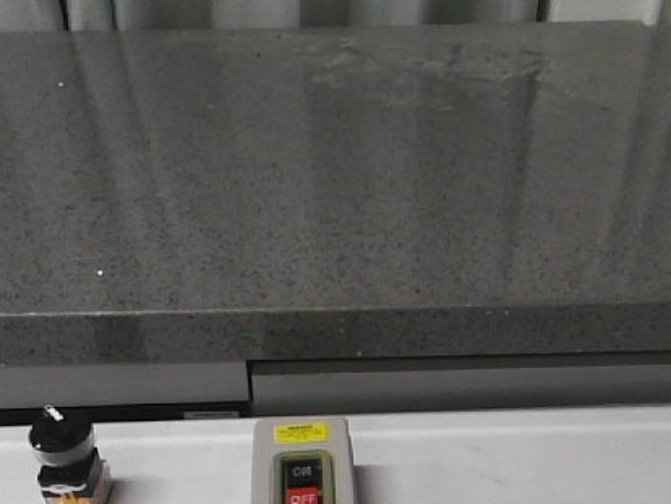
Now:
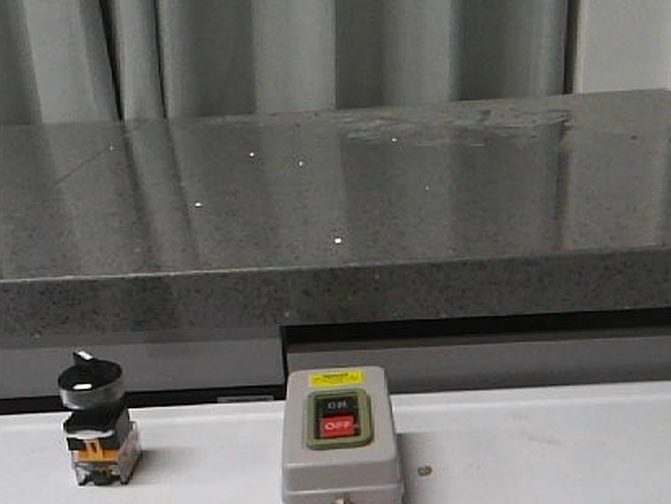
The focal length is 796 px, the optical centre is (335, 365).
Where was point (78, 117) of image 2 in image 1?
[19, 20]
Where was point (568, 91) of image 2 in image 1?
[542, 15]
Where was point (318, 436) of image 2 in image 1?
out of view
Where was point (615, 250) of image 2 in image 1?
[571, 302]
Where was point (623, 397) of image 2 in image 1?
[568, 428]
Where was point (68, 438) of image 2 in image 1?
[43, 489]
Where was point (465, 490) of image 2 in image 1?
out of view
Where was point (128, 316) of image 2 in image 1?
[95, 350]
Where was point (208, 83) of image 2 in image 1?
out of view
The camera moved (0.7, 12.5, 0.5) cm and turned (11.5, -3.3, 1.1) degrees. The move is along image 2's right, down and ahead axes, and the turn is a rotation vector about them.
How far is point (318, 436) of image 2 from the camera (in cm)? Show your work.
In image 1: out of view, so can't triangulate
Depth ≈ 39.2 cm
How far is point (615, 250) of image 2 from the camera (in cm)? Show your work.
In image 1: (571, 302)
Lens distortion: small
Without the rotation = (571, 302) rotated by (-11.5, 3.3, -1.1) degrees = (623, 458)
Shift in y = 458 - 250 = 208 px
Pixels from centre = 458 - 365 = 93 px
Depth = (focal length · move down - pixels from centre · move ahead) / shift = (796 · 12.5 - 93 · 0.5) / 208 = (9950 - 46.5) / 208 = 9903.5 / 208 = 47.6 cm
